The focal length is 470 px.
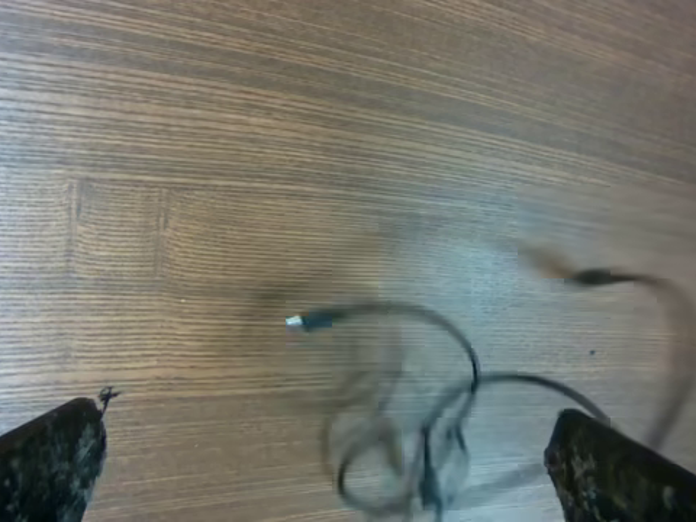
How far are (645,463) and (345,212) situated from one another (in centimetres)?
18.8

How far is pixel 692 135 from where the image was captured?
331 millimetres

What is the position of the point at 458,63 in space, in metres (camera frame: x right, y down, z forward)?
(0.059, -0.105, 0.252)

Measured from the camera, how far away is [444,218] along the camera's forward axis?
0.268 meters

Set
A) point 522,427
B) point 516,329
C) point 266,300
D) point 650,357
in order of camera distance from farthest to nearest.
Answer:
point 650,357 → point 522,427 → point 516,329 → point 266,300

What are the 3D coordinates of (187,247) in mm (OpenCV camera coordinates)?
(-75, -6, 218)

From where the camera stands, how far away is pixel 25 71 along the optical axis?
0.180 m

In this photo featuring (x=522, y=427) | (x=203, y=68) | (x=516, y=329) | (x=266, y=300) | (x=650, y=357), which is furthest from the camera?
(x=650, y=357)

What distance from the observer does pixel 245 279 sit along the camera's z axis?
0.231 meters

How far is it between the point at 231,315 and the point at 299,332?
38mm

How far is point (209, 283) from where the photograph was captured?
0.738ft

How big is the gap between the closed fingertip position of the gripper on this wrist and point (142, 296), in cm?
15.1

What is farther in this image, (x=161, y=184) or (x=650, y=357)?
(x=650, y=357)

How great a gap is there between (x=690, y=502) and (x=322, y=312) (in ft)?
0.649

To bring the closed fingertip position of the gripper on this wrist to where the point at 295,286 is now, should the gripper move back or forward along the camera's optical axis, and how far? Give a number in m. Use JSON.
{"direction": "forward", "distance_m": 0.147}

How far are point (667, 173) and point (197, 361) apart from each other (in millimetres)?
331

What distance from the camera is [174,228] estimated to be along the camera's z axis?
214 mm

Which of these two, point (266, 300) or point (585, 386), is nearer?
point (266, 300)

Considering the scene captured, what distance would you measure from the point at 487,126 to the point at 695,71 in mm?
171

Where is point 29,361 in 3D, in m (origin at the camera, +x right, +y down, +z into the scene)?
(-0.141, 0.045, 0.201)

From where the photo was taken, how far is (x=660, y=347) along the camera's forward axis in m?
0.367

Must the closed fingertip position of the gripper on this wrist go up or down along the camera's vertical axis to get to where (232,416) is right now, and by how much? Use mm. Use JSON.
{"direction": "down", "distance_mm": 48}

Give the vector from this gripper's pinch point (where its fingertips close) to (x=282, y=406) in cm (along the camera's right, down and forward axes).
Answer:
(-3.2, 4.5, 15.8)

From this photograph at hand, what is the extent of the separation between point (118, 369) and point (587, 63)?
31.1 centimetres

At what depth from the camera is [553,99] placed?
280mm

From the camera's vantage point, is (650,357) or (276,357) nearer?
(276,357)

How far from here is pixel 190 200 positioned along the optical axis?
0.703 feet
